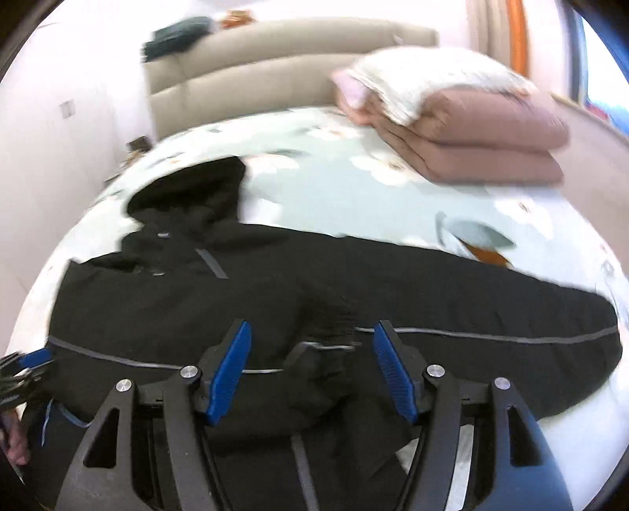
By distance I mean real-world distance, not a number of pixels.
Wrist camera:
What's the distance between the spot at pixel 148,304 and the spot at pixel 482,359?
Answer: I get 35.3 cm.
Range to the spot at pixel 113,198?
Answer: Looks like 61.4 cm.
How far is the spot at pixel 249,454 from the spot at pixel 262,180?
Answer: approx 50.3 cm
